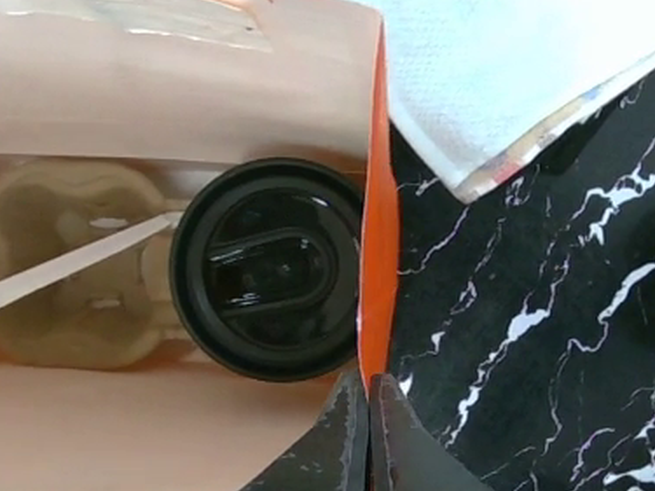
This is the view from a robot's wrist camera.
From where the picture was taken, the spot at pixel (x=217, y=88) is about 0.245m away.
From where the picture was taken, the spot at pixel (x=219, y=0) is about 0.181m away.
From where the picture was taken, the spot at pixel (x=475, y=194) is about 0.389m away.
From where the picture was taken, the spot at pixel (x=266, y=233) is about 0.270m away.
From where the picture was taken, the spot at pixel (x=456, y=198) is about 0.402m away.
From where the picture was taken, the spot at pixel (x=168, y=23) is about 0.196m away.
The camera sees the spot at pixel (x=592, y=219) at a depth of 0.401m.
